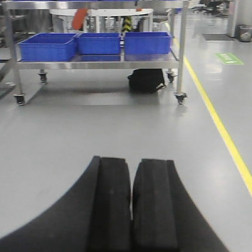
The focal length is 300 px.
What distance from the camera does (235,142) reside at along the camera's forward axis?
205.5 centimetres

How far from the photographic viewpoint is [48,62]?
258.9cm

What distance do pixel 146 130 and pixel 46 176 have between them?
811 millimetres

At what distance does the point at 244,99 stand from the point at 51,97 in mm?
1782

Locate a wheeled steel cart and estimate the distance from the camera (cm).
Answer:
[95, 5], 241.8 cm

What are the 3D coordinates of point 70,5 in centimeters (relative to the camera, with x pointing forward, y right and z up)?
(242.3, -44.7, 96.6)

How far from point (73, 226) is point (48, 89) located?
316.3cm

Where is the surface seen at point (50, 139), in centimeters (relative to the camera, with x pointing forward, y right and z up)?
(212.0, -52.1, -9.4)

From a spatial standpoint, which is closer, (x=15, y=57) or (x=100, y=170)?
(x=100, y=170)

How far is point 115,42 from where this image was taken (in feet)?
9.448

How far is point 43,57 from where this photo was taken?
2632 millimetres

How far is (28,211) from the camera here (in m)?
1.473

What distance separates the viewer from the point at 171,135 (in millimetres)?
2141

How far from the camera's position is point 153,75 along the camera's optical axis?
9.658 ft

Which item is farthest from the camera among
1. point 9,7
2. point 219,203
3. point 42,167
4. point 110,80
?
point 110,80

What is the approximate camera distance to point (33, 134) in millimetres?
2208

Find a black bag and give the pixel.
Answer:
[145,80]

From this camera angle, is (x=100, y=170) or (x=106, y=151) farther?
(x=106, y=151)

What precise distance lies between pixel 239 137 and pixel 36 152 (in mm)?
1356
